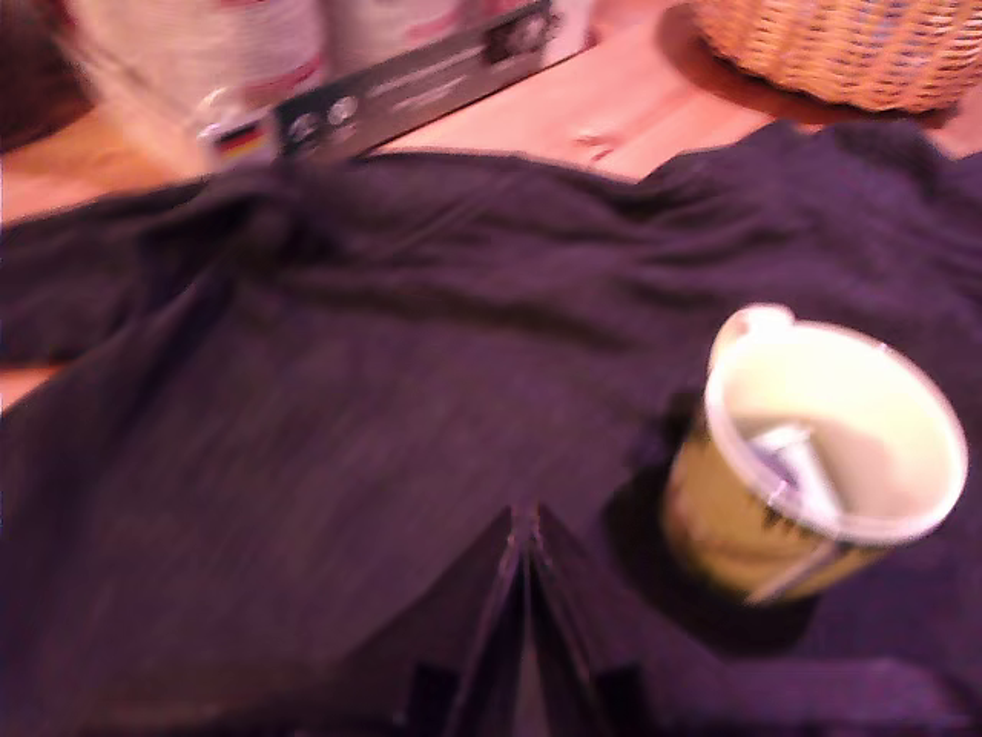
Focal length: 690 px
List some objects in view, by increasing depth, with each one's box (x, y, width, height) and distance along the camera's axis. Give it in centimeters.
yellow paper cup: [661, 306, 307, 299]; 24.4 cm
black cloth: [0, 123, 982, 614]; 30.9 cm
white plastic-wrapped roll: [72, 0, 255, 111]; 33.7 cm
black cardboard box: [49, 0, 545, 174]; 33.9 cm
wicker basket: [695, 0, 287, 112]; 45.3 cm

